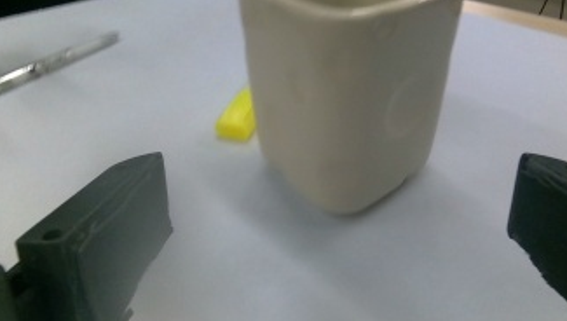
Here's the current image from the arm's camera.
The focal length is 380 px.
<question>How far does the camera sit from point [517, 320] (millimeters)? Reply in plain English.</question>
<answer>The distance between the lens and point [517, 320] is 149 millimeters.</answer>
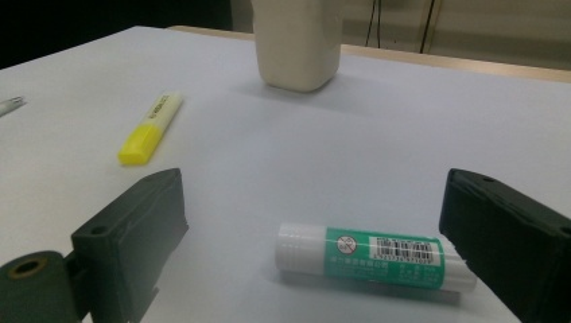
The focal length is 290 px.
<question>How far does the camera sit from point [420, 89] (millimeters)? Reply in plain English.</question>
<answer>The distance between the lens and point [420, 89] is 322 millimeters.</answer>
